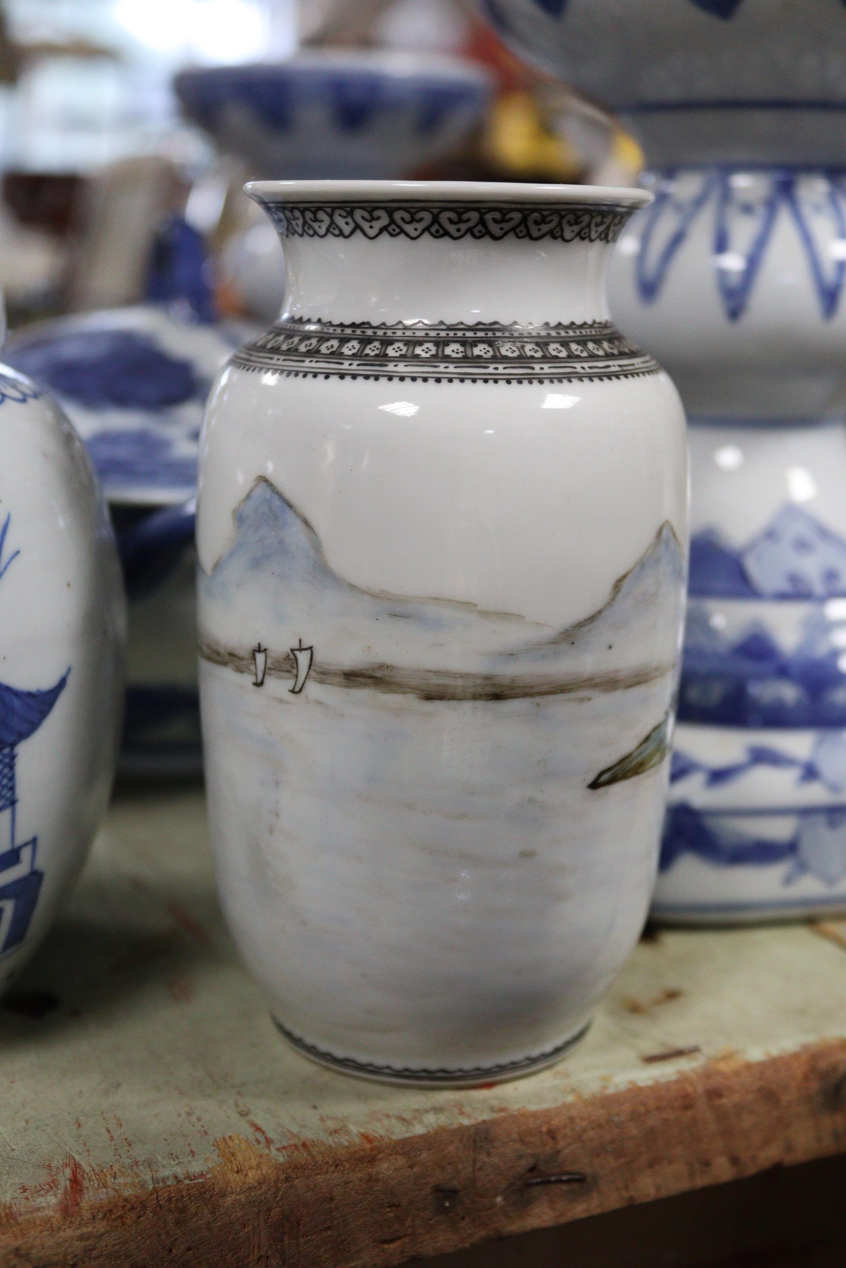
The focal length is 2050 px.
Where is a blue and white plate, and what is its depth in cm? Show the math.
Pixel: (339, 110)
Opposite edges: (186, 113), (486, 105)
Span in pixels = √((486 − 186)² + (113 − 105)²) = 300 px
Physical span ≈ 11.9 cm
Depth = focal length × physical span ÷ span in pixels = 2050 × 11.9 ÷ 300 = 81.3 cm
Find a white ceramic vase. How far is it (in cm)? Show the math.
Pixel: (439, 625)
Opposite edges: (433, 1082), (452, 188)
Span in pixels = √((452 − 433)² + (1082 − 188)²) = 894 px
Physical span ≈ 24.0 cm
Depth = focal length × physical span ÷ span in pixels = 2050 × 24.0 ÷ 894 = 55.0 cm
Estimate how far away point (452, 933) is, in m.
0.561
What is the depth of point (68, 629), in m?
0.570
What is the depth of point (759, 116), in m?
0.639
